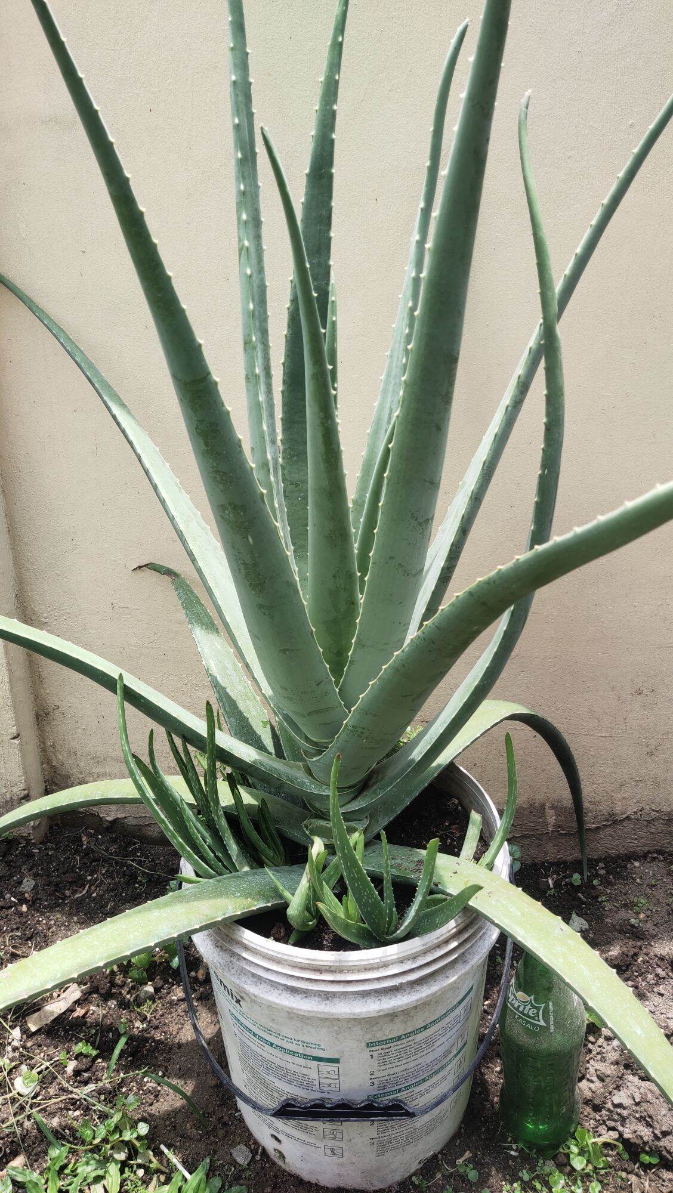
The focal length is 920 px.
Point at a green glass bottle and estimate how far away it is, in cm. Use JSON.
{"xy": [540, 1056], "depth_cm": 87.0}
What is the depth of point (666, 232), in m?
1.015
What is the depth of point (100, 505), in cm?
115.9
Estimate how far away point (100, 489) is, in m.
1.152
